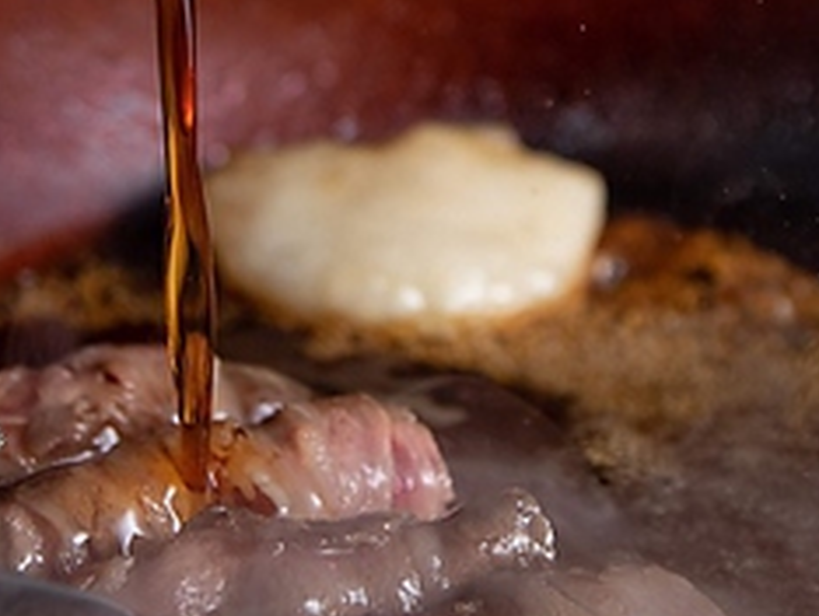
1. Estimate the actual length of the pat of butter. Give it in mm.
~52mm
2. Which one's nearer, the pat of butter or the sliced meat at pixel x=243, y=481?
the sliced meat
